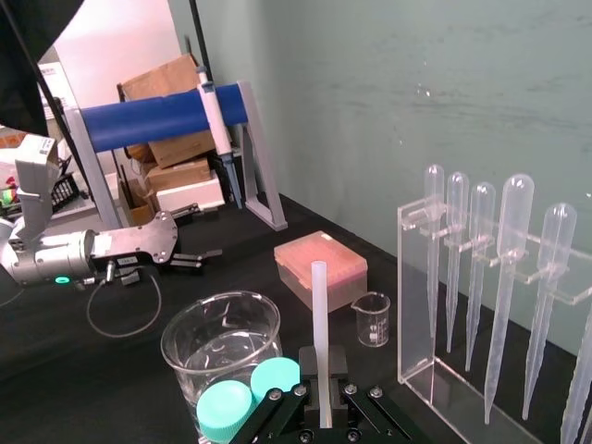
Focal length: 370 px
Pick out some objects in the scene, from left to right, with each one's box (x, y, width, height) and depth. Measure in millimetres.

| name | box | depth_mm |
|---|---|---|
| black plastic basket | [0, 173, 80, 48] | 1263 |
| brown cardboard box | [122, 55, 93, 112] | 1672 |
| brown cardboard box | [146, 159, 65, 32] | 1758 |
| white box | [156, 172, 69, 40] | 1782 |
| small glass beaker | [161, 290, 121, 146] | 336 |
| turquoise cap | [196, 380, 58, 64] | 215 |
| plastic transfer pipette | [197, 67, 45, 141] | 593 |
| turquoise cap | [251, 357, 50, 46] | 235 |
| pink pipette tip box | [274, 231, 93, 81] | 461 |
| small glass beaker | [351, 292, 39, 56] | 426 |
| clear acrylic pipette rack | [398, 199, 194, 245] | 324 |
| plastic transfer pipette | [424, 165, 20, 173] | 257 |
| plastic transfer pipette | [446, 172, 23, 180] | 237 |
| plastic transfer pipette | [465, 182, 31, 189] | 218 |
| plastic transfer pipette | [484, 174, 51, 250] | 193 |
| plastic transfer pipette | [523, 204, 54, 216] | 180 |

